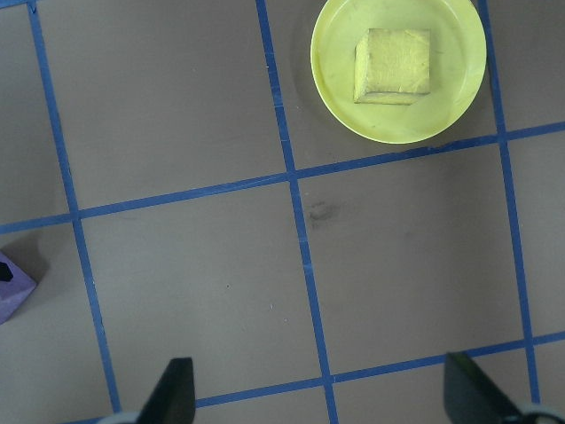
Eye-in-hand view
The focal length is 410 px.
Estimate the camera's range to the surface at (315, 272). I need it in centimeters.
~46.6 centimeters
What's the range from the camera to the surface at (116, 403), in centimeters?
~47.7 centimeters
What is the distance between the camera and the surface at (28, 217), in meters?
~0.457 meters
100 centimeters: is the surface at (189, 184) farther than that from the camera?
nope
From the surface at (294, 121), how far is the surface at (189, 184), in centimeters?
~13.6 centimeters
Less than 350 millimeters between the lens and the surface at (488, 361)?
nope
